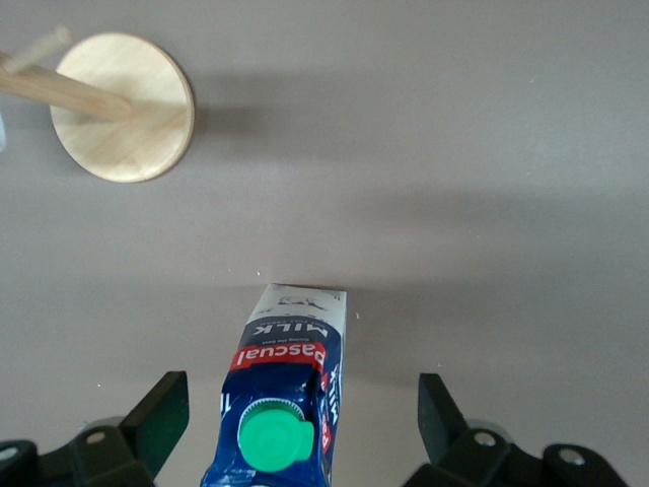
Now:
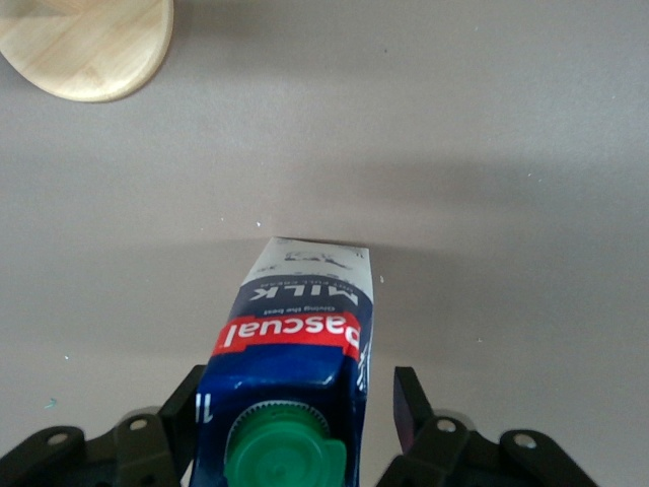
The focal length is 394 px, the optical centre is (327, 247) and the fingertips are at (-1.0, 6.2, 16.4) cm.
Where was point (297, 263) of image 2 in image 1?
[287, 306]
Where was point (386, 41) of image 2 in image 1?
[354, 135]
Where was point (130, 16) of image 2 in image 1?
[162, 121]
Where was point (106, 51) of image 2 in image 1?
[143, 146]
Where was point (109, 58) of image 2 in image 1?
[145, 151]
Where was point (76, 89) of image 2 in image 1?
[119, 174]
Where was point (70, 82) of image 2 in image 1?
[115, 169]
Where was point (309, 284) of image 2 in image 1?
[294, 323]
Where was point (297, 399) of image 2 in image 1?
[283, 397]
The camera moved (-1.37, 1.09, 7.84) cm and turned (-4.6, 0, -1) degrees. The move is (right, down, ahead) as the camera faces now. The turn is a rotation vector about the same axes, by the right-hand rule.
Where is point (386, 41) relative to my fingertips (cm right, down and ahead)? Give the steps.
Match in image 1: (354, 135)
Lens distortion: small
Without the rotation = (354, 135) rotated by (4.6, 0, 1) degrees = (357, 100)
Parallax in y = 100 - 41 = 59 px
Pixels from centre = 100 - 247 = -147 px
Depth = (focal length * move down - pixels from centre * move ahead) / parallax = (394 * 1.09 - (-147) * 7.84) / 59 = (429.46 - (-1152.48)) / 59 = 1581.94 / 59 = 26.8 cm
Right of the camera: about 4.1 cm
Down from the camera: about -14.2 cm
Offset = (right, down, depth) - fingertips = (4.1, -14.2, 26.8) - (-1.0, 6.2, 16.4) = (5.1, -20.4, 10.4) cm
Is that point where the fingertips would close? no
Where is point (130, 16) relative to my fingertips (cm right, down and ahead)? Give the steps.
Match in image 1: (162, 121)
Lens distortion: small
Without the rotation = (162, 121) rotated by (4.6, 0, 1) degrees = (160, 82)
Parallax in y = 82 - 16 = 66 px
Pixels from centre = 82 - 247 = -165 px
Depth = (focal length * move down - pixels from centre * move ahead) / parallax = (394 * 1.09 - (-165) * 7.84) / 66 = (429.46 - (-1293.6)) / 66 = 1723.06 / 66 = 26.1 cm
Right of the camera: about -13.2 cm
Down from the camera: about -15.5 cm
Offset = (right, down, depth) - fingertips = (-13.2, -15.5, 26.1) - (-1.0, 6.2, 16.4) = (-12.2, -21.7, 9.7) cm
Is that point where the fingertips would close? no
